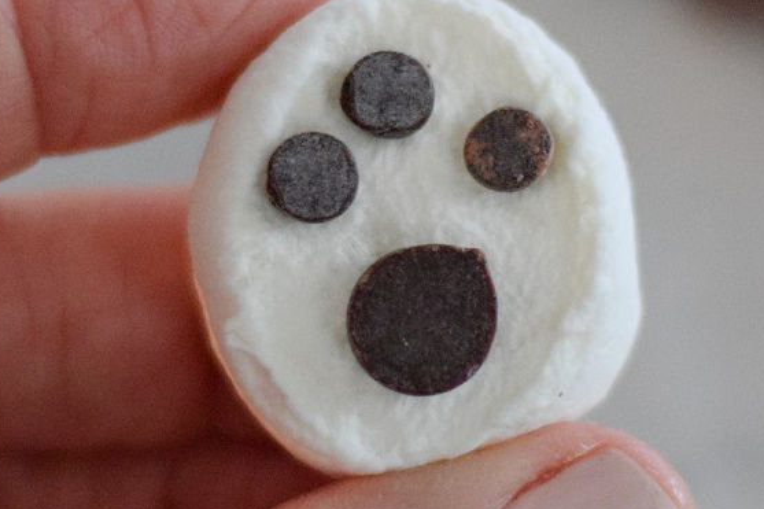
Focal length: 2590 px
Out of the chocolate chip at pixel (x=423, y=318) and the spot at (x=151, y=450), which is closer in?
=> Comparing the chocolate chip at pixel (x=423, y=318) with the spot at (x=151, y=450), the nearer to the camera is the chocolate chip at pixel (x=423, y=318).
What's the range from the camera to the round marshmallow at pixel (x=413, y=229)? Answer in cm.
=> The range from the camera to the round marshmallow at pixel (x=413, y=229) is 16.3 centimeters.
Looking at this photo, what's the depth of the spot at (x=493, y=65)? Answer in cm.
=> The spot at (x=493, y=65) sits 16.7 centimeters from the camera.
